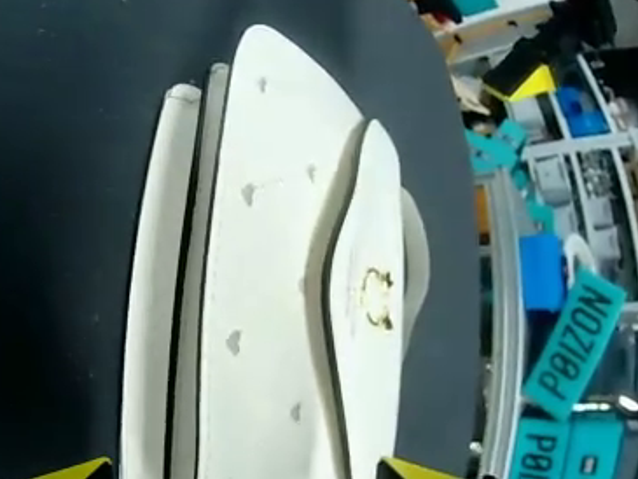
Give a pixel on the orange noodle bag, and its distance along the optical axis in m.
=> Can't see any orange noodle bag
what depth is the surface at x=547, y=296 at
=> Around 0.804m
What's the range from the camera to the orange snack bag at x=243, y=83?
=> Orange snack bag not visible
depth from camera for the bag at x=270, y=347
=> Around 0.114m
